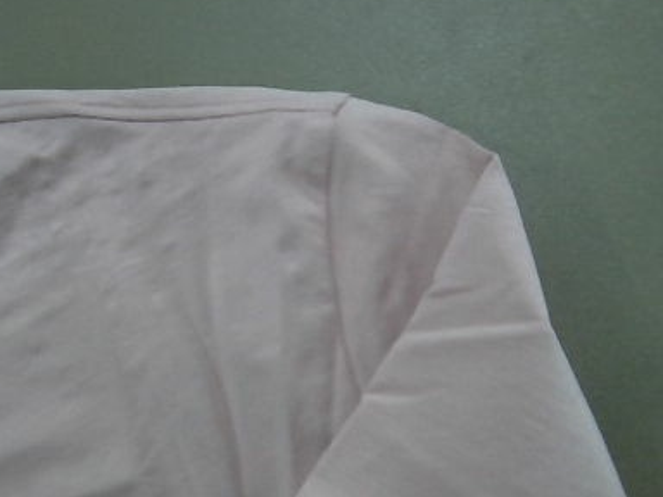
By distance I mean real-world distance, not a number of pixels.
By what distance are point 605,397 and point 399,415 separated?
55 mm

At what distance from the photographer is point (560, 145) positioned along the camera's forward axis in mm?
229

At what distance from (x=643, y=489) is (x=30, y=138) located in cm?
20.5

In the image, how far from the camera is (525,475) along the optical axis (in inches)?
7.24

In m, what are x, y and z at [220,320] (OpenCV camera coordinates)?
(-0.032, 0.021, 0.227)

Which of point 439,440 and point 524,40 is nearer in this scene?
point 439,440

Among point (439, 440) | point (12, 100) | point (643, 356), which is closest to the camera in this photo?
point (439, 440)

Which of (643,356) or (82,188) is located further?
(82,188)

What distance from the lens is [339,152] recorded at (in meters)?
0.237

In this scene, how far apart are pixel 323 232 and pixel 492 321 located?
0.188 ft

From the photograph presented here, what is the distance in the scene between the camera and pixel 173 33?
0.845 feet

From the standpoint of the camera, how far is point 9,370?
23.2 centimetres

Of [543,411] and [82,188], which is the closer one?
[543,411]

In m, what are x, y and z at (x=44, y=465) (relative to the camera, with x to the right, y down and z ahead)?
(-0.083, 0.063, 0.222)

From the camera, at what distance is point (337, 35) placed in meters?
0.249

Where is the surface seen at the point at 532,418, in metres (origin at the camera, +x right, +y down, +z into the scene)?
(0.046, 0.039, 0.187)

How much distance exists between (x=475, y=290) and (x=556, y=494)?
51mm

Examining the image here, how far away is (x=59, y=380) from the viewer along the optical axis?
0.751 feet

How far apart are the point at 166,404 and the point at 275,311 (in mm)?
41

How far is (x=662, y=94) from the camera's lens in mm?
229

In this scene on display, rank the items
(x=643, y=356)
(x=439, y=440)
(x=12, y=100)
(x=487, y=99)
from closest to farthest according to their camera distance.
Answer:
(x=439, y=440) < (x=643, y=356) < (x=487, y=99) < (x=12, y=100)

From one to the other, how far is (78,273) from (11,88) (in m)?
0.072

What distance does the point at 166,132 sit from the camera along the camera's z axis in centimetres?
24.8
